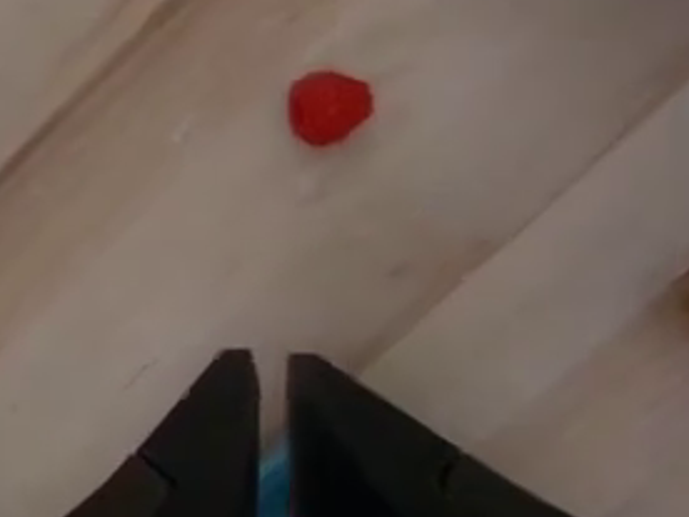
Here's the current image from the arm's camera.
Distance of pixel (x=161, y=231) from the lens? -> about 27.6cm
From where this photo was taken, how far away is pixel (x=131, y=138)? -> about 27.2cm
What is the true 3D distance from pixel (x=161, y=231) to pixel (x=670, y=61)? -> about 17.3cm
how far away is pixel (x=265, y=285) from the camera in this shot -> about 27.9cm
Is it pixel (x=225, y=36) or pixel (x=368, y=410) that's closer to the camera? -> pixel (x=368, y=410)
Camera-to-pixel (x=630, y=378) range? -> about 28.8cm
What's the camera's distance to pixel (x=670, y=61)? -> about 27.7cm
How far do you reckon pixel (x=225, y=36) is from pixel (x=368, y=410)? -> about 20.7cm
